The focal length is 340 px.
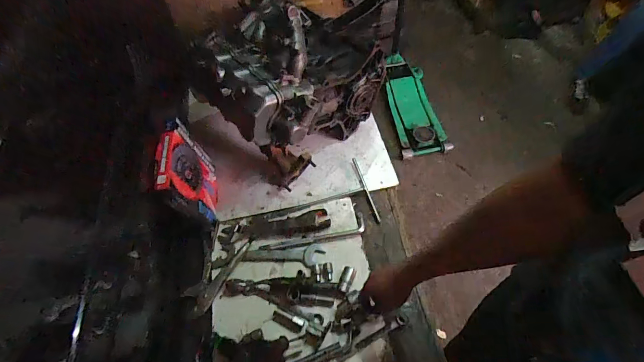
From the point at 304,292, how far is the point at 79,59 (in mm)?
648

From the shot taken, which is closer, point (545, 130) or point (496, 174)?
point (496, 174)

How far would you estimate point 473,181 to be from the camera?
1622 mm

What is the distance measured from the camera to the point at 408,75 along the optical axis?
6.212 ft

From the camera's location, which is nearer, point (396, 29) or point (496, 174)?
point (496, 174)

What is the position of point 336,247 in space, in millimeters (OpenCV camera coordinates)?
(33, 154, 800)

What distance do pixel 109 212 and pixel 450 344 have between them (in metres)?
0.776

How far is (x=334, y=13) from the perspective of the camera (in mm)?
1058

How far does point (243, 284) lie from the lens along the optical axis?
0.763 metres

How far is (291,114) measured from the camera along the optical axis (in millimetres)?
704

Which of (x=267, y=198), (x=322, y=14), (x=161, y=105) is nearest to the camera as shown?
(x=161, y=105)

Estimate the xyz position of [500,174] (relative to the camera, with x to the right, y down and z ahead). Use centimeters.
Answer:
(85.1, -2.9, 164.2)

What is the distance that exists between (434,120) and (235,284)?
1.366m

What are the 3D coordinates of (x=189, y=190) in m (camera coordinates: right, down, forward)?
(-0.299, 0.021, 0.777)

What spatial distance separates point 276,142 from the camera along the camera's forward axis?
2.457 ft

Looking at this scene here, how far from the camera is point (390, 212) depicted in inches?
33.39

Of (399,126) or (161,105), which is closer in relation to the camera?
(161,105)

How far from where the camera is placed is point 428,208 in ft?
5.075

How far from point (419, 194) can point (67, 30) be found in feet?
4.453

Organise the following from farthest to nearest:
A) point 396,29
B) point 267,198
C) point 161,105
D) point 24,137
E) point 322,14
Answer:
1. point 396,29
2. point 322,14
3. point 267,198
4. point 161,105
5. point 24,137

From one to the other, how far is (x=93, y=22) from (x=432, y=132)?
1456 millimetres

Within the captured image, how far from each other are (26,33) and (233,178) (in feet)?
1.626

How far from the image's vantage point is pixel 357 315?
70.4 centimetres
